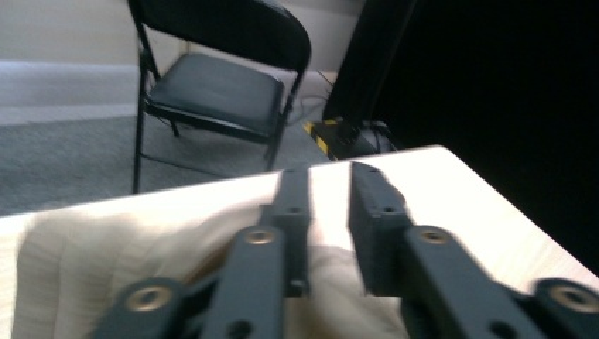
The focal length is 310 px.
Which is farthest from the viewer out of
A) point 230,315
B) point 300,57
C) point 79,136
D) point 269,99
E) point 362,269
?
point 79,136

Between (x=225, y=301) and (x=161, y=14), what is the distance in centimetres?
85.0

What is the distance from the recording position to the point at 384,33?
1315mm

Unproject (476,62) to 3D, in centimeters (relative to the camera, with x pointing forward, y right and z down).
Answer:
(116.4, 67.7, -40.9)

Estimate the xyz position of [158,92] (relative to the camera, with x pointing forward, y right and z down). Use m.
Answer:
(0.883, -0.407, -0.224)

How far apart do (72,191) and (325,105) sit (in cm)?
111.7

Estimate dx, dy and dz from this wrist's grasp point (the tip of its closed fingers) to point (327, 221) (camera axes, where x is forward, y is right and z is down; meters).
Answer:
(0.279, 0.025, 0.058)

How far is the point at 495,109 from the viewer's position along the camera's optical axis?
3.723ft

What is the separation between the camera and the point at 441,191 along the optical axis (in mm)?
518

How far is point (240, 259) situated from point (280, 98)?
1046 millimetres

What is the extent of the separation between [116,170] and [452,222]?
3.761 ft

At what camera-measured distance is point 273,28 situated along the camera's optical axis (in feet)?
2.276

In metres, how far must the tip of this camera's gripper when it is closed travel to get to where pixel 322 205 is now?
0.299

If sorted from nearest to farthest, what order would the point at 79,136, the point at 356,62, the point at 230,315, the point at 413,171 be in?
the point at 230,315
the point at 413,171
the point at 79,136
the point at 356,62

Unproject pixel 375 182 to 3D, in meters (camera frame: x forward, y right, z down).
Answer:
(0.091, 0.022, 0.004)

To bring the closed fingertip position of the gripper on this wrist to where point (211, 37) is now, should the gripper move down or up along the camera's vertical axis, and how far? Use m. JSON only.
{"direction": "up", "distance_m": 0.336}

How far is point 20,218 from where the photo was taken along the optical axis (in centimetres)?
28.0

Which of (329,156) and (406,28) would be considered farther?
(329,156)

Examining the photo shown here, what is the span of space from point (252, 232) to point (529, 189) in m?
1.312

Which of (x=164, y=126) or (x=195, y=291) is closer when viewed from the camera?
(x=195, y=291)

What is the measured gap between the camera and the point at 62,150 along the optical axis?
3.734 feet

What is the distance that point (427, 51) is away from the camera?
4.345 feet

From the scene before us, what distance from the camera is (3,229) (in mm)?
269

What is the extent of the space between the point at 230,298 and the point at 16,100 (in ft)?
5.393

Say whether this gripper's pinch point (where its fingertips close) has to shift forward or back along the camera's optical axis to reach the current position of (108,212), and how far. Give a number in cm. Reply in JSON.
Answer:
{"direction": "forward", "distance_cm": 19.7}

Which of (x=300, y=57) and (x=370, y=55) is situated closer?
(x=300, y=57)

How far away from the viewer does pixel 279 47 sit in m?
0.738
